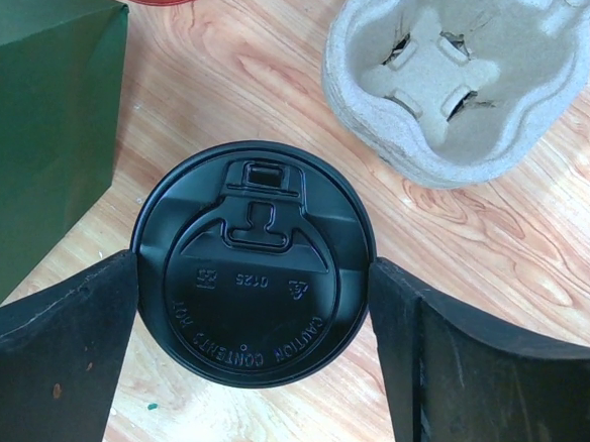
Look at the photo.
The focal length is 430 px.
camera depth of point column 21, row 202 - 16.8 centimetres.
Distance (point column 501, row 396, point column 21, row 202) - 17.7 centimetres.
point column 156, row 364 to point column 201, row 288 depth separation - 12.3 centimetres.
